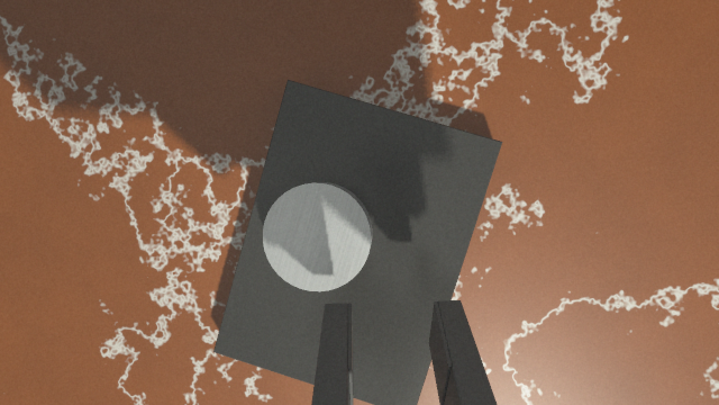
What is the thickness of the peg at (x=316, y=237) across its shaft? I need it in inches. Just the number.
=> 1.6
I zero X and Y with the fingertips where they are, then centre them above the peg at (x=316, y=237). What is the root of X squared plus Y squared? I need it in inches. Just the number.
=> 1.4
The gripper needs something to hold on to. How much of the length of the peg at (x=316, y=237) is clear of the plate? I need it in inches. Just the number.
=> 0.5
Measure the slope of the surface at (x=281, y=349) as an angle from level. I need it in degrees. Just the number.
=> 0
